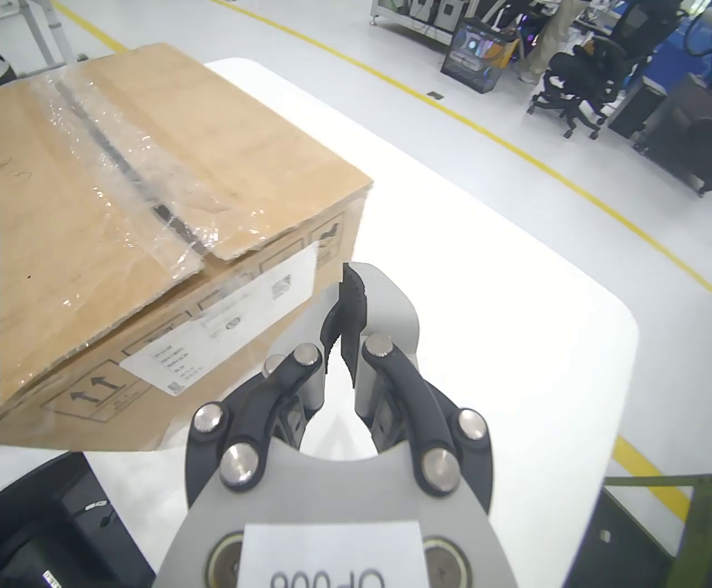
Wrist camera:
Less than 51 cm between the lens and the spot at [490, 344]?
Yes.
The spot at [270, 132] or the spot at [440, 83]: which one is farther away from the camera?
The spot at [440, 83].
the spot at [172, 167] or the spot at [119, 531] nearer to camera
The spot at [172, 167].
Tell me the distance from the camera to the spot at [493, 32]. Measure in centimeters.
201.4 cm.
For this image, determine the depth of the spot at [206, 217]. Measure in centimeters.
14.6 cm.
